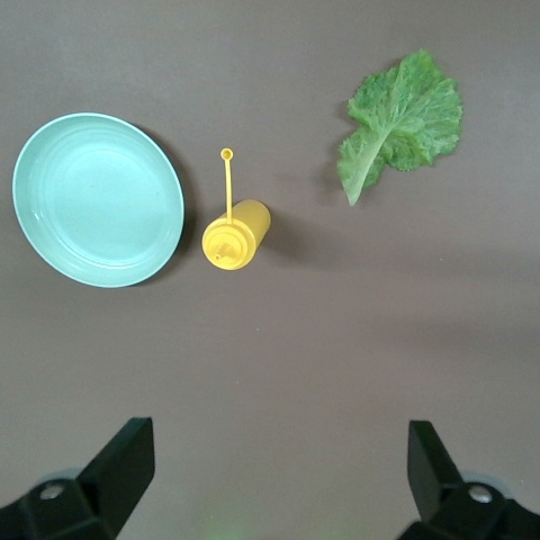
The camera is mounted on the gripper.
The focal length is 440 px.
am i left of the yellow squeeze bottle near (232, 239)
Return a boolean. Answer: False
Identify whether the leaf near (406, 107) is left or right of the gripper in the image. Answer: Right
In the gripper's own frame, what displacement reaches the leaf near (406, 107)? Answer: 113 millimetres to the right, then 199 millimetres up, then 323 millimetres forward
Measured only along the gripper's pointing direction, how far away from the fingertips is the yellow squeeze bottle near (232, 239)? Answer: 218 millimetres
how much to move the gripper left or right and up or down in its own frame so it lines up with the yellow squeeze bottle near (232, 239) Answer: 56 millimetres to the left, then 63 millimetres up
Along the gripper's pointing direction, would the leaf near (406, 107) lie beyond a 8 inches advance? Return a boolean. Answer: True
